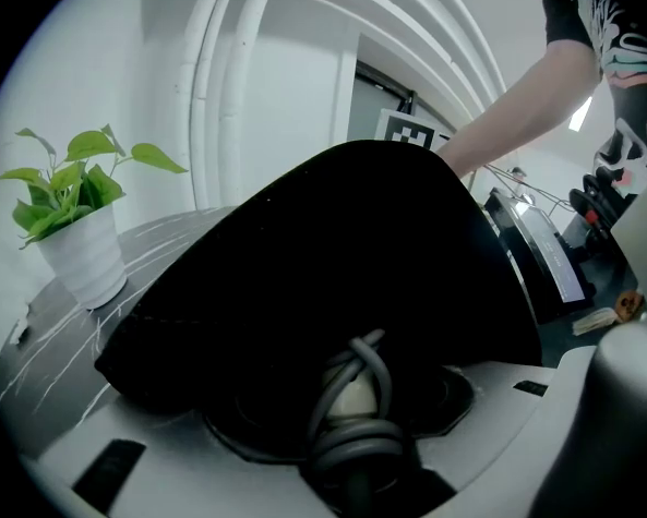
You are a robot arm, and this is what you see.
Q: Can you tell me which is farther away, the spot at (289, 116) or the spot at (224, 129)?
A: the spot at (289, 116)
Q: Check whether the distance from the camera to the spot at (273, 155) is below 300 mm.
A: nope
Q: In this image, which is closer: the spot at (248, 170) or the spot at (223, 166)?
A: the spot at (223, 166)
